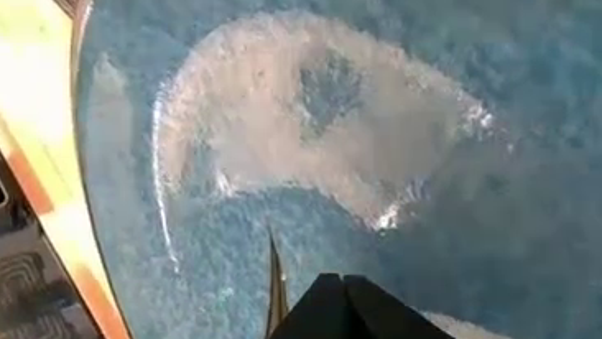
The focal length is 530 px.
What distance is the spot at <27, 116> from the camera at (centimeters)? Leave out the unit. 26
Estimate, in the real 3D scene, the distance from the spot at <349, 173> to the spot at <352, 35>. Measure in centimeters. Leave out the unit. 3
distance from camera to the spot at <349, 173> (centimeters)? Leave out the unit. 11
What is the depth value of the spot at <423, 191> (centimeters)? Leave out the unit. 10
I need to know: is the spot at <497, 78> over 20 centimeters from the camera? No
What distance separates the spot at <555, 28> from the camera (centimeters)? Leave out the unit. 7
